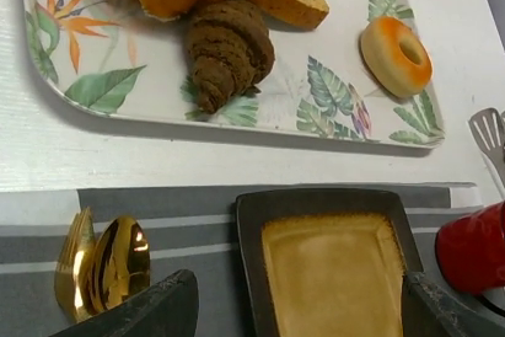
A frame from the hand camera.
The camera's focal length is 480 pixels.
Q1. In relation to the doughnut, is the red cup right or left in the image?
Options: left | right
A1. right

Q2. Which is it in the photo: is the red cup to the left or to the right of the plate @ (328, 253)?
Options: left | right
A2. right

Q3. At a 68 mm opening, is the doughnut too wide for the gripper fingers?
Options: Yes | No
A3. Yes

